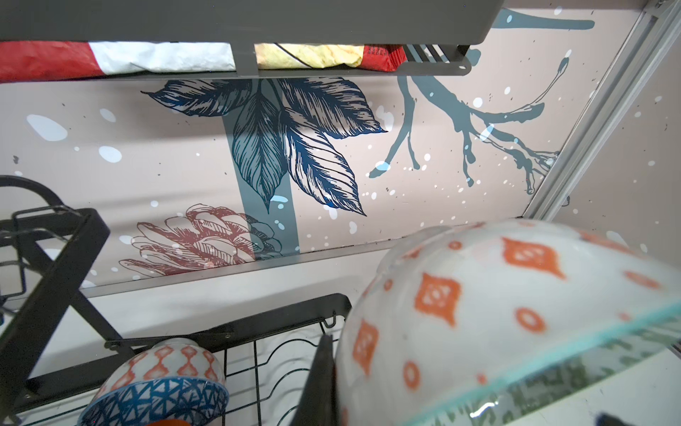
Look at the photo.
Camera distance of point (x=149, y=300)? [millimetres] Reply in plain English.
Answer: Estimated at 384 millimetres.
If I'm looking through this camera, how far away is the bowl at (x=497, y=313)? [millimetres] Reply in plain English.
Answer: Around 52 millimetres.
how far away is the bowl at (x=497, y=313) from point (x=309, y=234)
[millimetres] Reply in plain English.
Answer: roughly 438 millimetres
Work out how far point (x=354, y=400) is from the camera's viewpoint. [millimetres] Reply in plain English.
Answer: I'd say 60 millimetres.
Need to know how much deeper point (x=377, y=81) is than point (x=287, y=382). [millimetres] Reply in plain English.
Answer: That's about 68 millimetres.
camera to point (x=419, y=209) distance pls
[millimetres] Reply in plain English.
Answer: 515 millimetres.
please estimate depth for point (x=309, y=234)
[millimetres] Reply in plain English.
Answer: It's roughly 479 millimetres from the lens.
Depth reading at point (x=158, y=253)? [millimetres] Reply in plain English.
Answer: About 422 millimetres.
